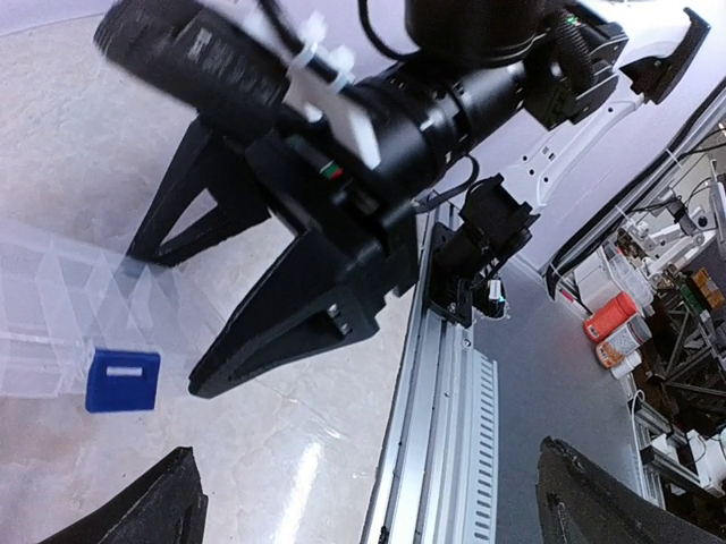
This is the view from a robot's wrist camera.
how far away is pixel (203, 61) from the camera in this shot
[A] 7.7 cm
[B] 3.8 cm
A
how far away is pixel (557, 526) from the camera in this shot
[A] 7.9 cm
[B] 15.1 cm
A
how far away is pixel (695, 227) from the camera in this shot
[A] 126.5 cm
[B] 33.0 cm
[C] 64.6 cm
C
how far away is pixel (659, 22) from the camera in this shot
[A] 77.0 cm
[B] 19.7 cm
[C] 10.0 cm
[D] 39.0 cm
B
